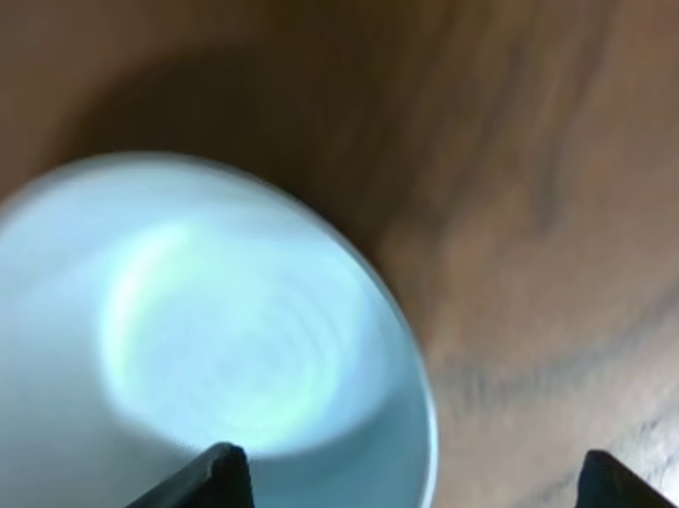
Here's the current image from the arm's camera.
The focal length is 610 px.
- Does the white bowl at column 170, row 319 sit on the left-hand side of the gripper in this picture?
- Yes.
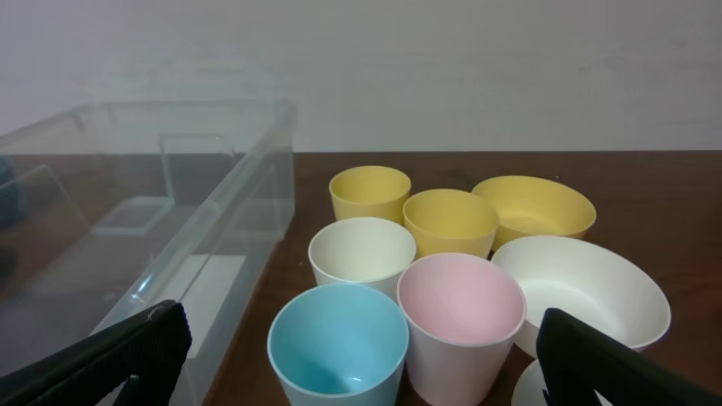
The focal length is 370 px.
- Does the white bowl at column 575, row 277 sit on the left-hand side of the gripper in this picture?
- No.
